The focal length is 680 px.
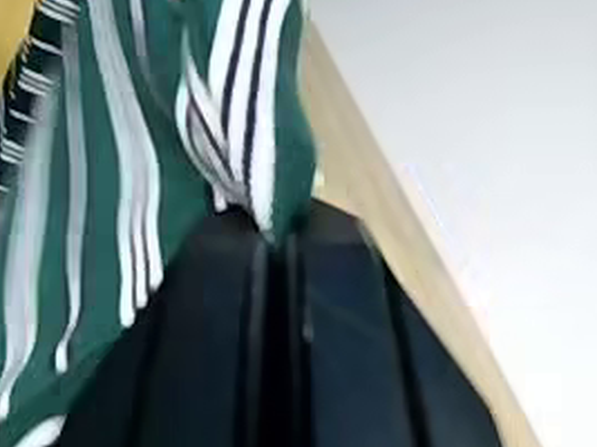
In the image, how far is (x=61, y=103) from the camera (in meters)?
0.17

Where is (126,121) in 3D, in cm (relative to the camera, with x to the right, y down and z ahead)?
(-3.7, -2.2, 14.4)

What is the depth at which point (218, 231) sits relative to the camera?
0.08 metres

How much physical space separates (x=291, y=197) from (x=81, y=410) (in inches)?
1.51

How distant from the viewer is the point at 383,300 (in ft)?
0.24

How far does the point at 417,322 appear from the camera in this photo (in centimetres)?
7.2

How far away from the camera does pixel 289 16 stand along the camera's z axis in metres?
0.10

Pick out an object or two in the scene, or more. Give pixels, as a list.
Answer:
- striped T-shirt (162,18)

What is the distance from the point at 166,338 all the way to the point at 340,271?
0.80 inches

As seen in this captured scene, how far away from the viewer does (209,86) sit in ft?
0.31

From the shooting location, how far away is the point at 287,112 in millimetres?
97

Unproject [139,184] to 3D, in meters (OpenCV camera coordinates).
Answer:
(-0.029, -0.007, 0.122)

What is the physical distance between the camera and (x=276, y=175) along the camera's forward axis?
0.295 ft
